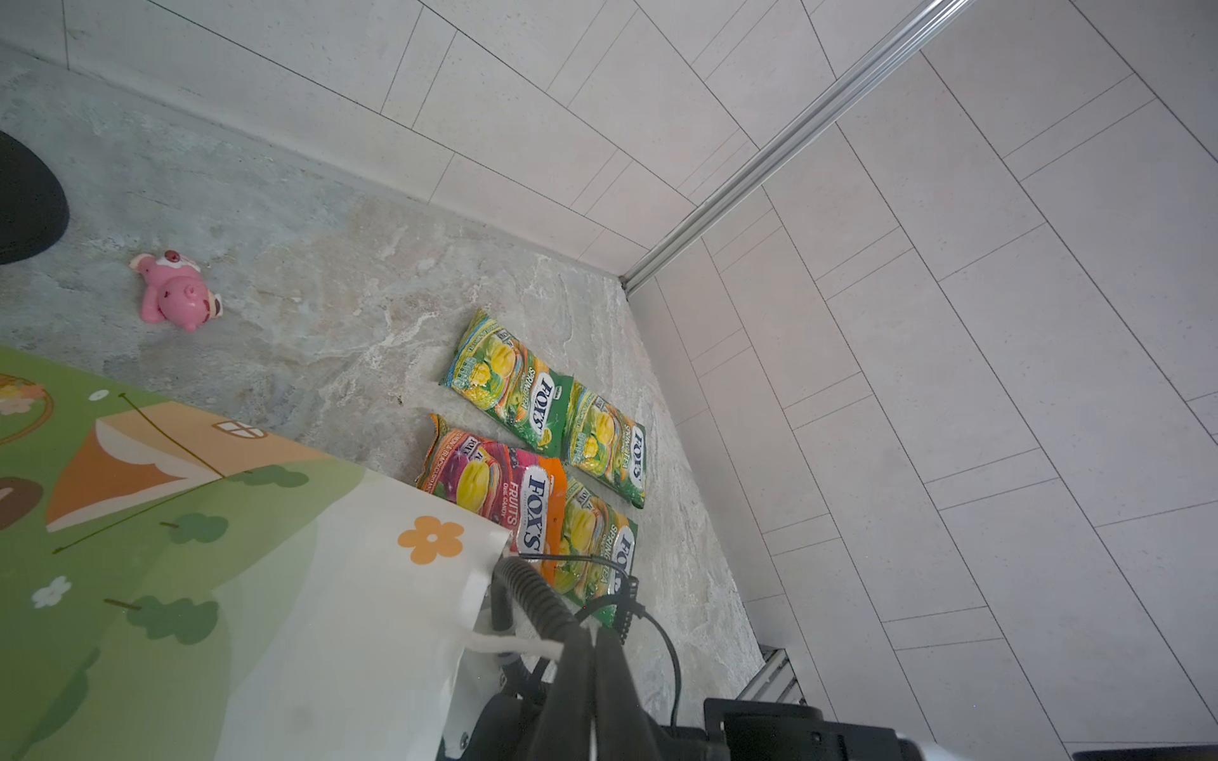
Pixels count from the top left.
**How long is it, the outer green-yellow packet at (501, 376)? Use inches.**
6.9

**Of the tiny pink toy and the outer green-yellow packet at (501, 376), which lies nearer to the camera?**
tiny pink toy

